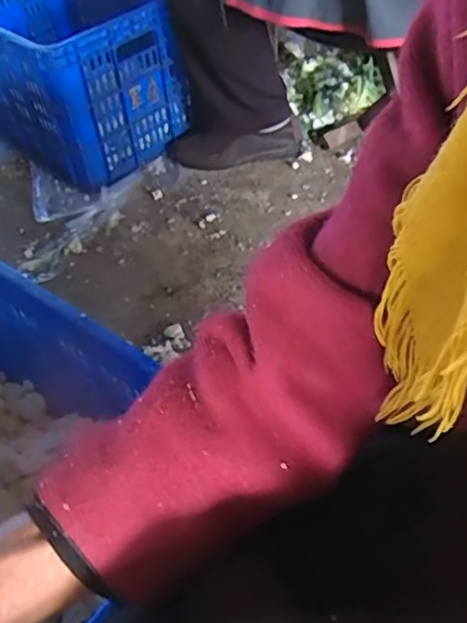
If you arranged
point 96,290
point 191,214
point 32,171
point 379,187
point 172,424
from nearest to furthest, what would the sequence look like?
point 379,187 < point 172,424 < point 96,290 < point 191,214 < point 32,171

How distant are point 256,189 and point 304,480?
0.901 m

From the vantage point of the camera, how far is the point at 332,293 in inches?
11.02

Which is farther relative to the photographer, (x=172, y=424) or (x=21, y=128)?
(x=21, y=128)

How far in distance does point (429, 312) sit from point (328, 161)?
97.8 cm

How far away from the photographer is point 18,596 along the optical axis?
267 mm

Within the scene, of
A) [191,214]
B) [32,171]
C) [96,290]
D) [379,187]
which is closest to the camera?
[379,187]

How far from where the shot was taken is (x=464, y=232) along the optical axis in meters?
0.222

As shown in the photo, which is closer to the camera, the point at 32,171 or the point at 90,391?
the point at 90,391

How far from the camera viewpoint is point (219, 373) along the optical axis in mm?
312

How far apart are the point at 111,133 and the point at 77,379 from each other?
65.0 centimetres

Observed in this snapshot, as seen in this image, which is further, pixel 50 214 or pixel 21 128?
pixel 21 128

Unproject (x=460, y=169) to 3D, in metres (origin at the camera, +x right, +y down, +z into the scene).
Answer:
(0.077, -0.048, 0.209)

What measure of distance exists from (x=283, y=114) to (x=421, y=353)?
0.955 meters

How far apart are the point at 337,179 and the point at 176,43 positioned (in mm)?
376

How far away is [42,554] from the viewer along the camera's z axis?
0.897ft

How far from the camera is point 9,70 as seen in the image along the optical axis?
109.9 cm

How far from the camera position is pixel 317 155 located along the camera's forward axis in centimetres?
120.4

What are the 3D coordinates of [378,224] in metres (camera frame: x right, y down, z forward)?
(0.063, -0.038, 0.268)

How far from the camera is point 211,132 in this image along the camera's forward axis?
3.743ft

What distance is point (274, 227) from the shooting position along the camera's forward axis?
3.584 ft

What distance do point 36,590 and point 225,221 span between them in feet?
2.897

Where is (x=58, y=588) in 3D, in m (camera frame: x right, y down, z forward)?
(-0.080, 0.127, 0.275)
